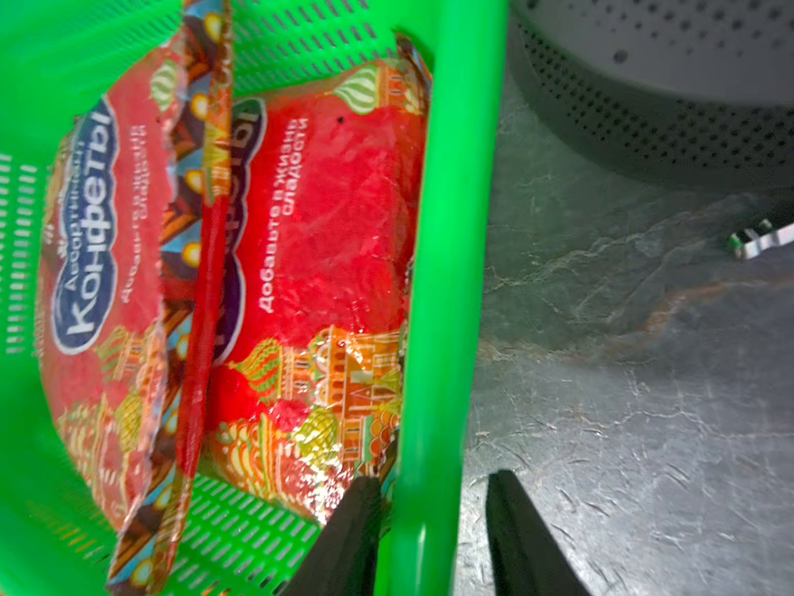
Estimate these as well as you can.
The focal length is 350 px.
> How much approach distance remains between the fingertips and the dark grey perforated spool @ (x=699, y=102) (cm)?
3.6 cm or so.
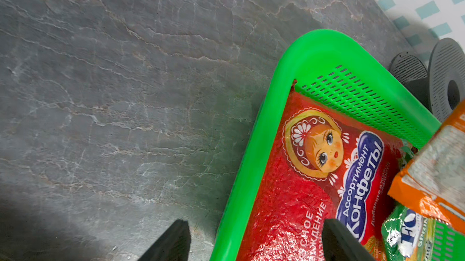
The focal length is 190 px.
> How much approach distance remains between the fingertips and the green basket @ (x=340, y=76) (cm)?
14.2 cm or so.
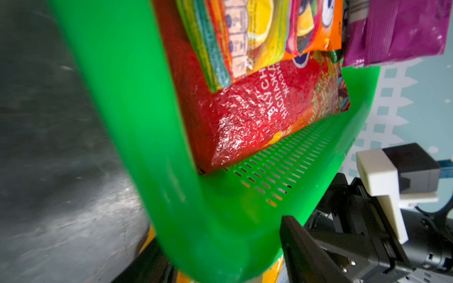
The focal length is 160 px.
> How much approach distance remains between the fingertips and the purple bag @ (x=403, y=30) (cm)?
9.2 cm or so.
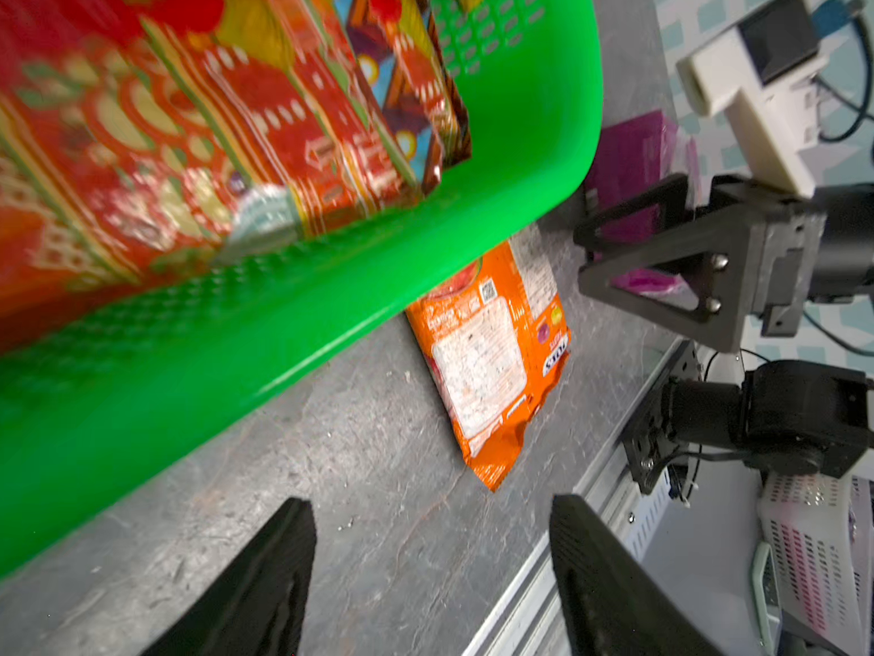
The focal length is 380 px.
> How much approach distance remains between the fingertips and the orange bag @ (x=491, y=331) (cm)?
14.2 cm or so.
